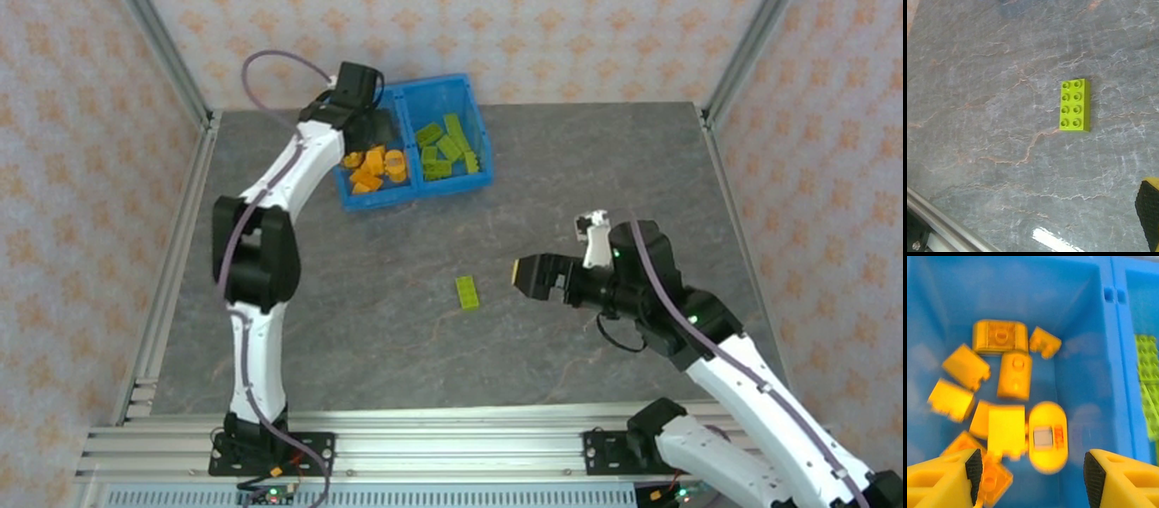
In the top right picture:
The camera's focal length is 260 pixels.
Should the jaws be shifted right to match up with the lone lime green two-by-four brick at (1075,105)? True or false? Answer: True.
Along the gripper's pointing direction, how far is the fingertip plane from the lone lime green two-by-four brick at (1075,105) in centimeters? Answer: 20.5
